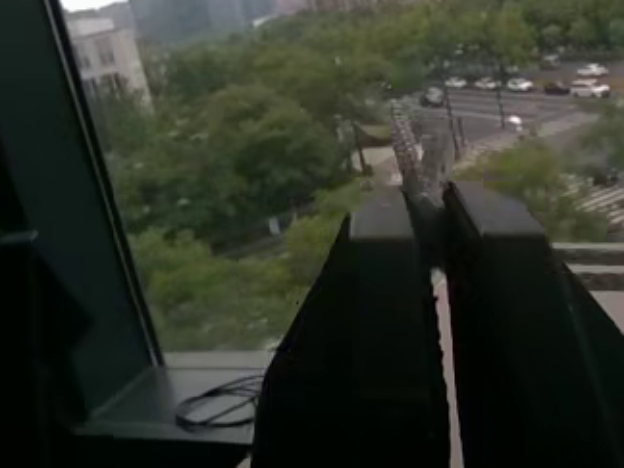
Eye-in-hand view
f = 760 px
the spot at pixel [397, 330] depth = 2.8 inches
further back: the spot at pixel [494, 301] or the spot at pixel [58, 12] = the spot at pixel [58, 12]
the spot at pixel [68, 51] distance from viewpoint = 49.5 inches
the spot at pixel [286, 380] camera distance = 2.8 inches
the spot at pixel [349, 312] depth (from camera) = 2.9 inches
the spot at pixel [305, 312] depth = 3.1 inches
